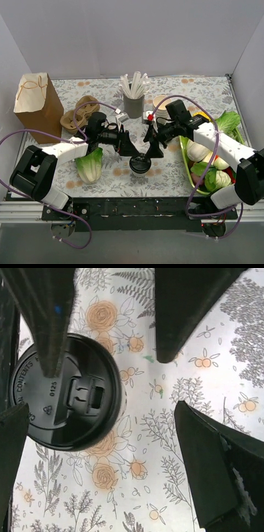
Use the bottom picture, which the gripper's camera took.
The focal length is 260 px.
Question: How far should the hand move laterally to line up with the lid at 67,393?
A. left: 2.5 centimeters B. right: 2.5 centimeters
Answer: A

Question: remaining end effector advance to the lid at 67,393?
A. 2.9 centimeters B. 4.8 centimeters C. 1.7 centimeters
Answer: A

